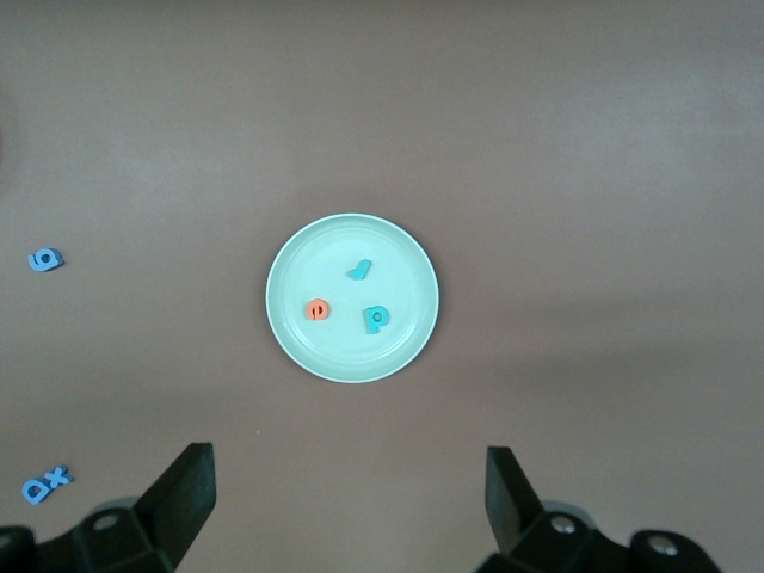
How broad is the blue plate? 19.8cm
Checking: how far is the blue plate from my camera right now? 55.1cm
